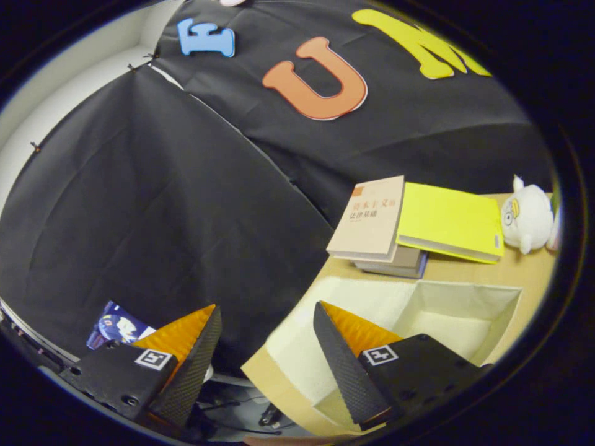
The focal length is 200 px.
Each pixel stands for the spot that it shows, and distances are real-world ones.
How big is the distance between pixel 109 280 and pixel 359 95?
3.670 feet

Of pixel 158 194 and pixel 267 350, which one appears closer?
pixel 267 350

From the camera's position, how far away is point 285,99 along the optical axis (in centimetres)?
55.9

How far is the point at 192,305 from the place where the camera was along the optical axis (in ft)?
2.15

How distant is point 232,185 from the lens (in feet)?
2.43

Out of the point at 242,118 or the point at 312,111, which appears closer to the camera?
the point at 312,111

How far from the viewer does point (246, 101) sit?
2.019 feet

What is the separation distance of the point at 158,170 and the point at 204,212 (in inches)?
10.46

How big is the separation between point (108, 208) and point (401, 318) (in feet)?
2.93

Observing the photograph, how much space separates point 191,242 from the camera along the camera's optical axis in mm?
662

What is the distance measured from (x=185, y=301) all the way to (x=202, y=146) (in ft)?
2.36

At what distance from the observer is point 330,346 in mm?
99

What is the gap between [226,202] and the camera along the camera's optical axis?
73.0 cm

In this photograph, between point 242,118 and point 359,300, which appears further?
point 242,118

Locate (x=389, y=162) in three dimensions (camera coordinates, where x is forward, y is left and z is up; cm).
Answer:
(57.9, -30.9, 22.5)

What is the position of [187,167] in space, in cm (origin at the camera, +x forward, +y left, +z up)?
(63.9, 40.2, 24.5)

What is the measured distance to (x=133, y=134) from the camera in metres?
0.50

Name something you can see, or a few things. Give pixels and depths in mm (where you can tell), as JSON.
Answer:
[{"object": "small dark printed card", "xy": [118, 325], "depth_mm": 417}, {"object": "white plush toy", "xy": [527, 217]}, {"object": "storage box", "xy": [458, 310]}, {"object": "wooden table", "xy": [527, 272]}, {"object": "yellow book", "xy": [450, 220]}]
